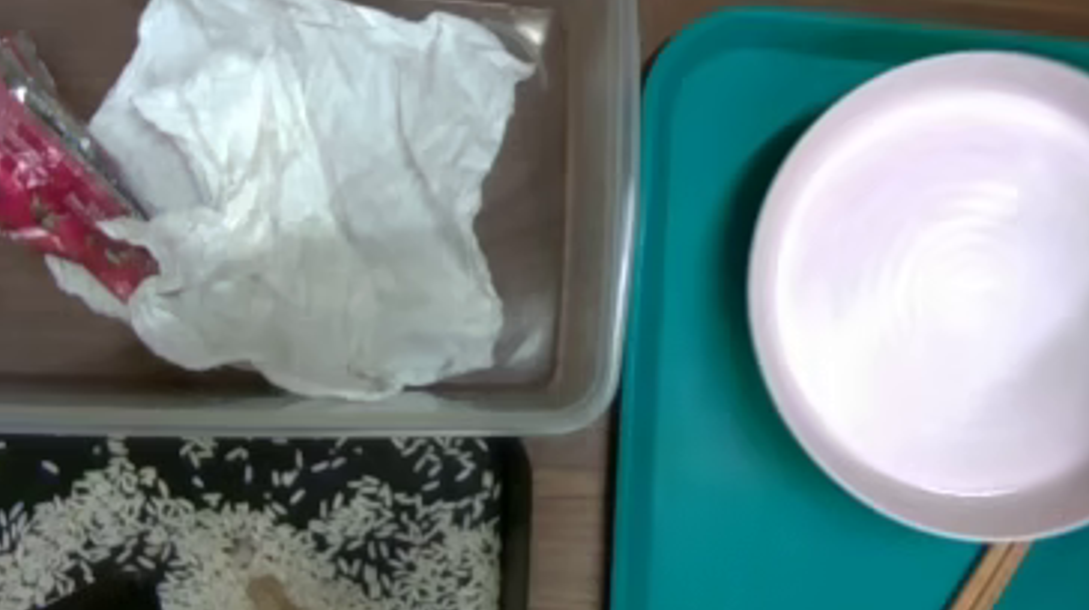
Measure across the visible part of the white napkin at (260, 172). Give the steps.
Physical size: about 14.6 cm
Edges: (94, 133), (469, 223)
Apparent size = sqrt((469 - 94)^2 + (223 - 133)^2) = 386 px
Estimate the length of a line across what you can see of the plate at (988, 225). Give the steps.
Physical size: about 19.7 cm
Edges: (972, 536), (996, 55)
Apparent size = sqrt((996 - 972)^2 + (536 - 55)^2) = 482 px
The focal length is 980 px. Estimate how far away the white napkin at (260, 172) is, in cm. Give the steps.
Distance = focal length * physical size / apparent size = 980 * 14.6 / 386 = 37.1 cm
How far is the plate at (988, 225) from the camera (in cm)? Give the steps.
Distance = focal length * physical size / apparent size = 980 * 19.7 / 482 = 40.1 cm
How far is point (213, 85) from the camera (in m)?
0.367
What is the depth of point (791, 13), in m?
0.414
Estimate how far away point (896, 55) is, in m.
0.428
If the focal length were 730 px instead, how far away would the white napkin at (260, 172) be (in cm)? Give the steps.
Distance = focal length * physical size / apparent size = 730 * 14.6 / 386 = 27.6 cm
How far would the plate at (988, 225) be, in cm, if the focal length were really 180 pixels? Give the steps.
Distance = focal length * physical size / apparent size = 180 * 19.7 / 482 = 7.4 cm
